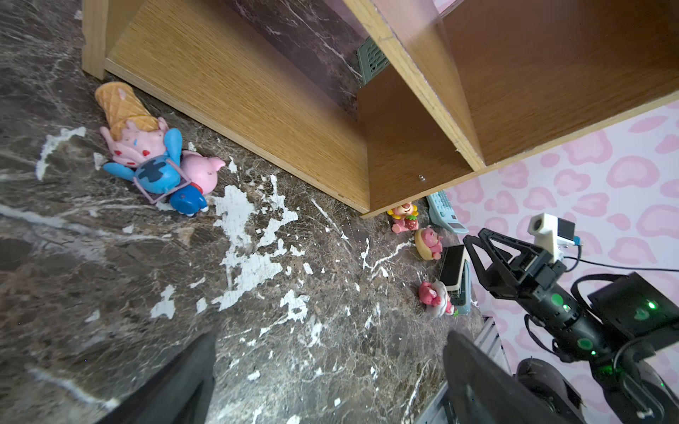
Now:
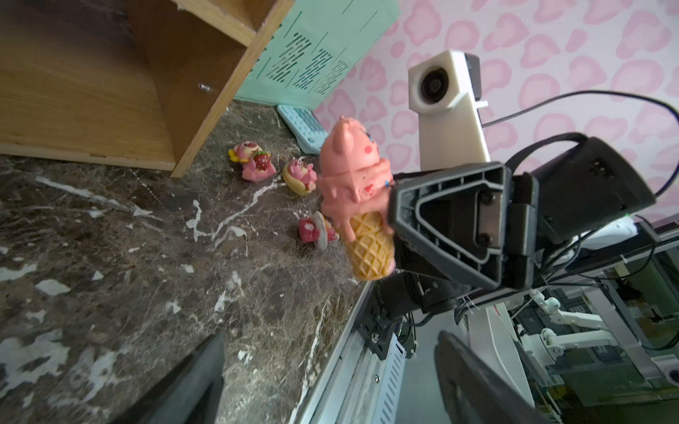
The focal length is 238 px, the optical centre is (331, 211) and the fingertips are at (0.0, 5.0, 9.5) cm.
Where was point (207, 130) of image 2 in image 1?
[405, 201]
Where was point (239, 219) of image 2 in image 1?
[386, 263]
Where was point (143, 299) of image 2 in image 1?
[336, 297]
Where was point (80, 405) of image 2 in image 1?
[306, 348]
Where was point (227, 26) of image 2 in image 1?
[464, 151]
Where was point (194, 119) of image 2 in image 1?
[399, 192]
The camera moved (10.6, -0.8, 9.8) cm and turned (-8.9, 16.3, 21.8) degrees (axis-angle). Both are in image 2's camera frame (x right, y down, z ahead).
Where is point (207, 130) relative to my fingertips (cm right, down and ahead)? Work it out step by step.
Match in image 1: (405, 201)
Lens distortion: small
Without the rotation = (405, 201) rotated by (8.9, -16.3, -21.8) degrees = (322, 151)
Shift in x = 322 − 207 = 115 px
Pixels from centre = 322 − 331 = -9 px
Depth = (focal length × move right − pixels from centre × move ahead) / shift = (238 × 10.6 − (-9) × 9.8) / 115 = (2522.8 − (-88.2)) / 115 = 2611 / 115 = 22.7 cm
Right of the camera ≈ -11.8 cm
Down from the camera ≈ -7.2 cm
From the fingertips = (right, down, depth) − fingertips = (-11.8, -7.2, 22.7) − (0.0, 5.0, 9.5) = (-11.8, -12.2, 13.2) cm
Between the fingers? no
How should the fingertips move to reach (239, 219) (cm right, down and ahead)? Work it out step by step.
Match in image 1: (386, 263)
Lens distortion: small
Without the rotation = (386, 263) rotated by (8.9, -16.3, -21.8) degrees = (326, 214)
Shift in x = 326 − 239 = 87 px
Pixels from centre = 326 − 331 = -5 px
Depth = (focal length × move right − pixels from centre × move ahead) / shift = (238 × 10.6 − (-5) × 9.8) / 87 = (2522.8 − (-49)) / 87 = 2571.8 / 87 = 29.6 cm
Right of the camera = (x − centre x) × depth / focal length = (239 − 331) × 29.6 / 238 = -11.4 cm
Down from the camera = (y − centre y) × depth / focal length = (219 − 211) × 29.6 / 238 = 1.0 cm
From the fingertips = (right, down, depth) − fingertips = (-11.4, 1.0, 29.6) − (0.0, 5.0, 9.5) = (-11.4, -4.0, 20.1) cm
Between the fingers? no
